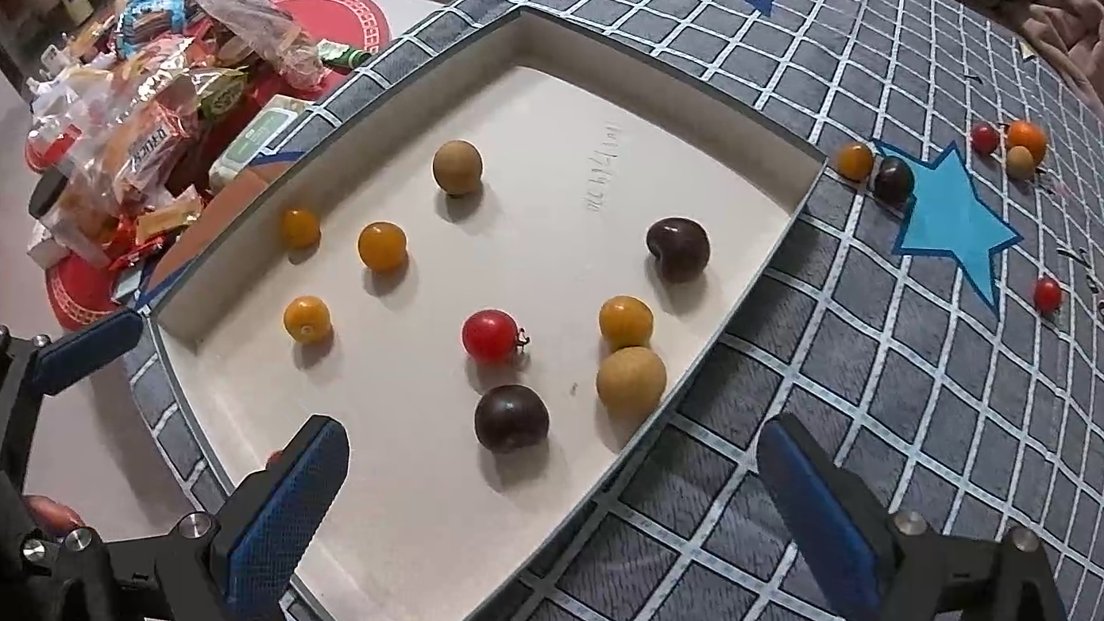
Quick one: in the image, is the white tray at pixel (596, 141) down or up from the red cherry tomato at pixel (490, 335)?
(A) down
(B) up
B
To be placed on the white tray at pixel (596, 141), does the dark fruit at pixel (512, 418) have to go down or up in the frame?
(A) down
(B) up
B
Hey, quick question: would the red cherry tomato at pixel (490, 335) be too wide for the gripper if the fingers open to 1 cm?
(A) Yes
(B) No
A
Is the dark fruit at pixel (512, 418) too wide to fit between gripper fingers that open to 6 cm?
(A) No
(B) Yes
A
